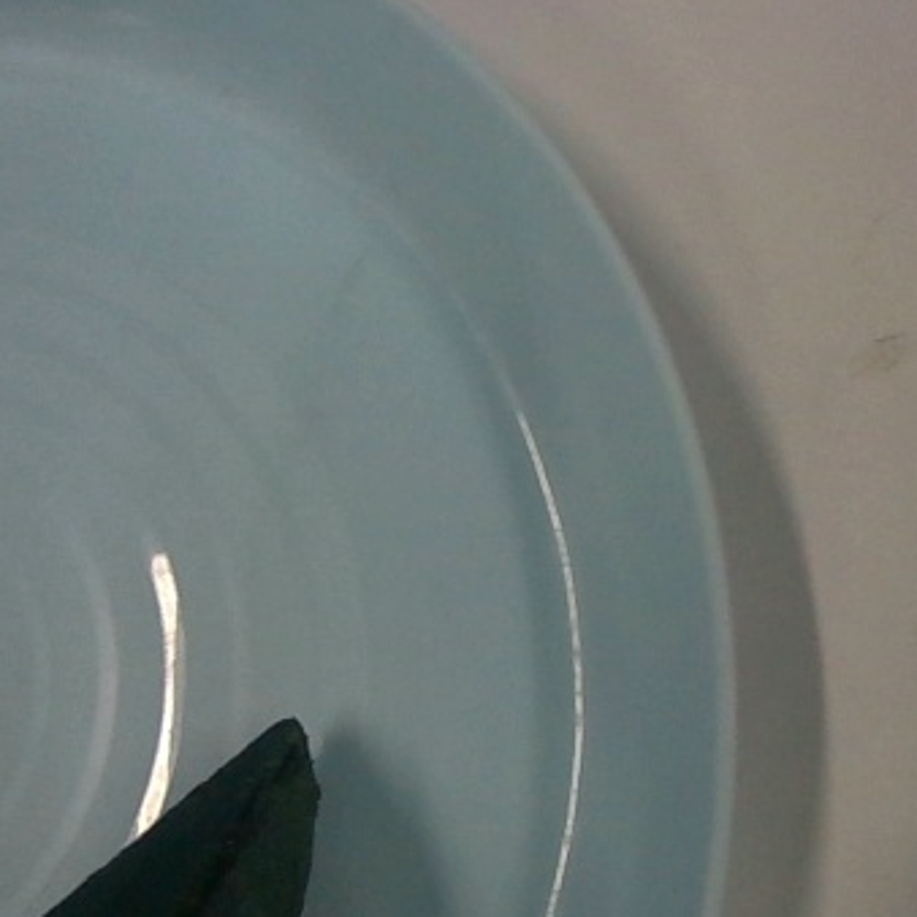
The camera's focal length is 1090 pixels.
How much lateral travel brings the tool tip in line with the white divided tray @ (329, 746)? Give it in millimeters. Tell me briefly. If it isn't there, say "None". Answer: None
